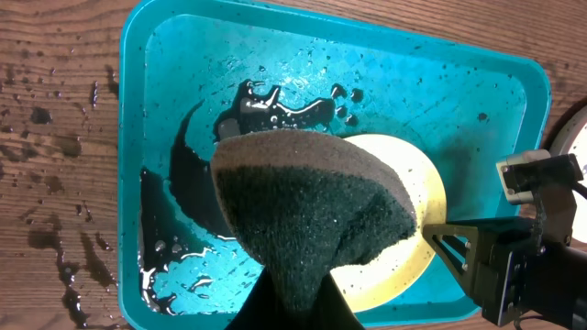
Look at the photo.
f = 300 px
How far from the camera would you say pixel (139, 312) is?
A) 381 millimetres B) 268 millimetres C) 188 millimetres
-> B
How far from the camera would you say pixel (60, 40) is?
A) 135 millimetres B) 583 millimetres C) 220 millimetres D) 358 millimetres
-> C
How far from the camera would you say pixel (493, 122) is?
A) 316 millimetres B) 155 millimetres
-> A
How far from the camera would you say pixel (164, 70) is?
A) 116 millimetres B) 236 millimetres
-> B
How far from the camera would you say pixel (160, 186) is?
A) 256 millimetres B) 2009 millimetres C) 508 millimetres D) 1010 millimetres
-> A
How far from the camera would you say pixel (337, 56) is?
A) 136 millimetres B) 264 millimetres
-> B
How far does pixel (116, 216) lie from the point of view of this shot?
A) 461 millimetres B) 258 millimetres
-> B
